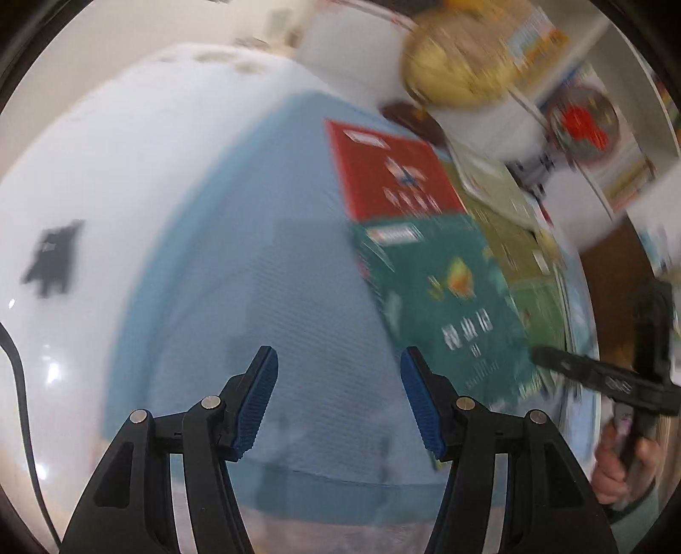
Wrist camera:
Q1. Is it the case that pixel (294, 88) is closer to the camera than pixel (426, 221)?
A1. no

Q2. Is it the case that pixel (236, 266) is closer to the camera than pixel (531, 168)?
A2. yes

Q3. Compute the depth of pixel (304, 508) in camera coordinates. Give it in m. Number only.
A3. 0.122

Q4. What's the camera's distance to pixel (290, 436)? Give it in m. Number only.
A4. 0.142

Q5. How far into the scene is pixel (186, 341), counting from the camera? Give it in m. Number only.
A5. 0.143

Q6. Distance from pixel (531, 168) to pixel (290, 436)? Give it in m. Number only.
A6. 0.681

